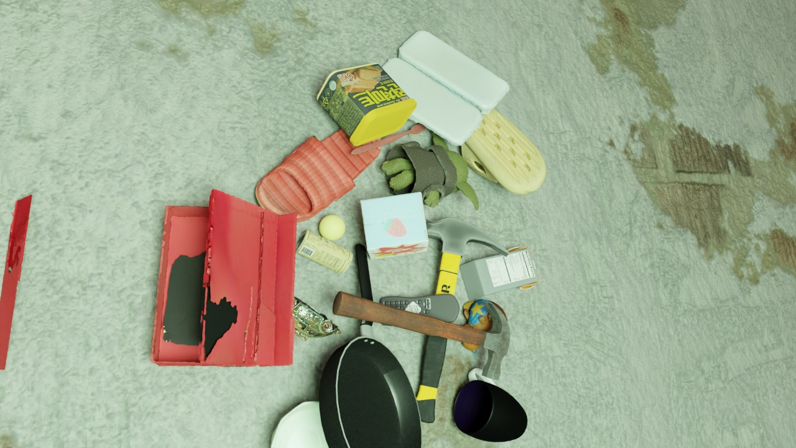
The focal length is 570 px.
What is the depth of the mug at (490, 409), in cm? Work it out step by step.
Endpoints: (459, 389), (517, 438)
Real size ≈ 12.1 cm
Apparent size = sqrt((517 - 459)^2 + (438 - 389)^2) = 76 px
Depth = focal length * real size / apparent size = 570 * 12.1 / 76 = 90.8 cm
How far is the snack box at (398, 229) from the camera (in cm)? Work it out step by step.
Endpoints: (363, 230), (426, 221)
Real size ≈ 9.7 cm
Apparent size = sqrt((426 - 363)^2 + (230 - 221)^2) = 64 px
Depth = focal length * real size / apparent size = 570 * 9.7 / 64 = 86.4 cm
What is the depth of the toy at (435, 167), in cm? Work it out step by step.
Endpoints: (381, 168), (468, 168)
Real size ≈ 14.6 cm
Apparent size = 468 - 381 = 87 px
Depth = focal length * real size / apparent size = 570 * 14.6 / 87 = 95.7 cm
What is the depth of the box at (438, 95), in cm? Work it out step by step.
Endpoints: (387, 60), (481, 123)
Real size ≈ 20.1 cm
Apparent size = sqrt((481 - 387)^2 + (123 - 60)^2) = 113 px
Depth = focal length * real size / apparent size = 570 * 20.1 / 113 = 101.4 cm
